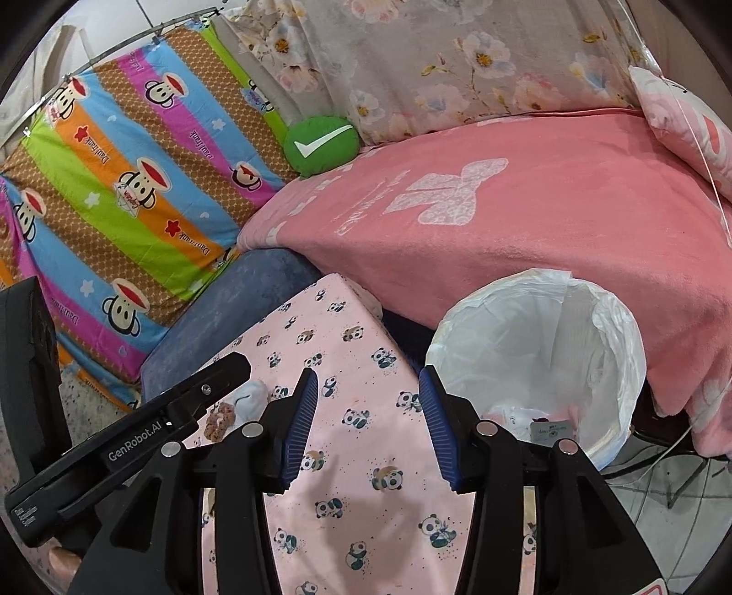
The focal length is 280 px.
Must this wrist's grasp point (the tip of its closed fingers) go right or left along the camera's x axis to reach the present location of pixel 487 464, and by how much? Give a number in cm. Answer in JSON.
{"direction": "right", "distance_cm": 3.3}

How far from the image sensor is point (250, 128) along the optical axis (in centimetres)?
99.2

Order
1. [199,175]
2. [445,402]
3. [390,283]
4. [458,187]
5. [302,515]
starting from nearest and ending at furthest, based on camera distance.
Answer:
1. [445,402]
2. [302,515]
3. [458,187]
4. [390,283]
5. [199,175]

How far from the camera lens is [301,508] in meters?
0.260

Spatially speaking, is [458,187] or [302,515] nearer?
[302,515]

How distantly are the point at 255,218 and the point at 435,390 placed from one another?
3.896ft

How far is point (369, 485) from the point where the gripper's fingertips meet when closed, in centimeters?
19.2

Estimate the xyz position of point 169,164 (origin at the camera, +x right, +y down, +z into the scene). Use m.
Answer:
(-0.747, -0.540, 0.769)

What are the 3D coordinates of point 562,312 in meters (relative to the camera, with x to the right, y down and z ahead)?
(0.259, 0.006, 0.314)

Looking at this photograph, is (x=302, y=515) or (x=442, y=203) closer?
(x=302, y=515)

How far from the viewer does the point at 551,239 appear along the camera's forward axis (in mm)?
313

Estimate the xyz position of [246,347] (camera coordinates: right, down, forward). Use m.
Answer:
(-0.253, 0.081, 0.550)

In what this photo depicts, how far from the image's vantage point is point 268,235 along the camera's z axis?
90.5 cm

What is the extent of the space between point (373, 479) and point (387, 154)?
99.9 centimetres

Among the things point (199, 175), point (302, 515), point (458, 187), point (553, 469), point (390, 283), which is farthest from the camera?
point (199, 175)

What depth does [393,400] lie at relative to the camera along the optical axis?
1.035ft

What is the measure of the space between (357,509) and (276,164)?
4.335ft

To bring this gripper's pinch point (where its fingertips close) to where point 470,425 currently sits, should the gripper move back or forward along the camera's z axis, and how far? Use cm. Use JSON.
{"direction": "back", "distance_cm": 4.5}

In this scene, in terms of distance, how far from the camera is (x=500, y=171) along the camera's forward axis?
483 millimetres

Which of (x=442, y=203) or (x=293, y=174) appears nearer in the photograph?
(x=442, y=203)

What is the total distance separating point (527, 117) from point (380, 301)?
751mm

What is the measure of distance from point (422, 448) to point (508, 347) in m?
0.233

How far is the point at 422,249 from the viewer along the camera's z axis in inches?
18.27

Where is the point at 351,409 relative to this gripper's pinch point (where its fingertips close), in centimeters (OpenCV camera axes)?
(-2.1, 8.7, 20.4)

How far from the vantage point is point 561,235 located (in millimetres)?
308

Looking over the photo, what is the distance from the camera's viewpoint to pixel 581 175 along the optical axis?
13.97 inches

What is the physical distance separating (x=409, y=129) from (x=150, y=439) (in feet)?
4.077
